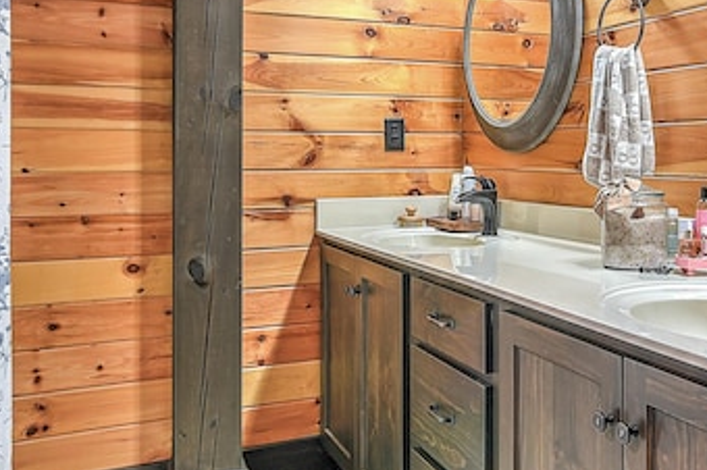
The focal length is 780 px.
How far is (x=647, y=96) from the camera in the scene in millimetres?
1841

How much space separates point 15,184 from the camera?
2482 millimetres

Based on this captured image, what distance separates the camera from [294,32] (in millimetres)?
2720

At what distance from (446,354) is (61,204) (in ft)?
4.47

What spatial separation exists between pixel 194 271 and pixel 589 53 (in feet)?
4.52

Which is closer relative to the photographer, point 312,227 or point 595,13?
point 595,13

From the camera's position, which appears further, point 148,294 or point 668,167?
point 148,294

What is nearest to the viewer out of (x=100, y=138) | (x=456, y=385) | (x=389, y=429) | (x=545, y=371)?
(x=545, y=371)

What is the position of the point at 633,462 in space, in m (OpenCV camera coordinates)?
(0.42, 0.34, 1.16)

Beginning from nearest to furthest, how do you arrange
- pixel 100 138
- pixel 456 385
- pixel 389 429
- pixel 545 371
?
1. pixel 545 371
2. pixel 456 385
3. pixel 389 429
4. pixel 100 138

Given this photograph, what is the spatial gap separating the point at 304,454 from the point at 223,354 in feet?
1.69

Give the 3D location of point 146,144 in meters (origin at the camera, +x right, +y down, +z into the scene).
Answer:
(-0.64, -0.29, 2.58)

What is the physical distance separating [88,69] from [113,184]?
0.36 meters

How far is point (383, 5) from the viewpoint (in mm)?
2820

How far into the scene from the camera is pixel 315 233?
279 cm

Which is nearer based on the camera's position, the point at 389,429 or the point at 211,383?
the point at 389,429

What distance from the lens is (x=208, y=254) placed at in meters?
2.54

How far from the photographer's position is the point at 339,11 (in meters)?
2.77

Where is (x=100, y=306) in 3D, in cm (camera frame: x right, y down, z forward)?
(-77, 22, 259)

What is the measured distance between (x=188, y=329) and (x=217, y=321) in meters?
0.09

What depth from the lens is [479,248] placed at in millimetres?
2260

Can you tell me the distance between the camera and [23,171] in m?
2.49

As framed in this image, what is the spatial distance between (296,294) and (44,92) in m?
1.01
